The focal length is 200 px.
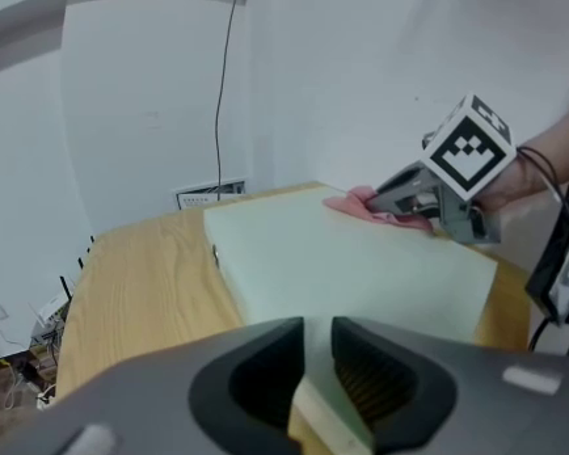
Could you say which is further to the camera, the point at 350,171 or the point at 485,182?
the point at 350,171

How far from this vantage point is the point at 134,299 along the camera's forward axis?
21.8cm

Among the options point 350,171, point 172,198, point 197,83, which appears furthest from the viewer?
point 172,198

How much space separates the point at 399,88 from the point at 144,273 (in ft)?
1.822

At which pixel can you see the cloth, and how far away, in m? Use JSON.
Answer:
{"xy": [353, 205], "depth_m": 0.268}

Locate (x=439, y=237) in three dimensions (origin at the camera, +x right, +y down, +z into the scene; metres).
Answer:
(0.199, 0.015, 0.209)

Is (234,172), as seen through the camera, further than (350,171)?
Yes

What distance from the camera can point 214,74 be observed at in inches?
23.39

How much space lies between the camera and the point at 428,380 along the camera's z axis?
0.038 m

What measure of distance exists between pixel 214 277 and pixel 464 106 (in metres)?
0.324

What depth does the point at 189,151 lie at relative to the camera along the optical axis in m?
0.685

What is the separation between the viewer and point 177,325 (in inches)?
7.52

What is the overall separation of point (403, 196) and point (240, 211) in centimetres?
21.4

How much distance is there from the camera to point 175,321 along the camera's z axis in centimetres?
19.5

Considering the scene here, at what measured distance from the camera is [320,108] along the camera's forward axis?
507mm

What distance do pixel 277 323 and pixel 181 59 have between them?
32.70 inches

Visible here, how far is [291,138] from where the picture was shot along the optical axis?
2.201 feet

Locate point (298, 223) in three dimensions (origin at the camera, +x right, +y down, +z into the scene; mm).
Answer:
(15, -4, 220)
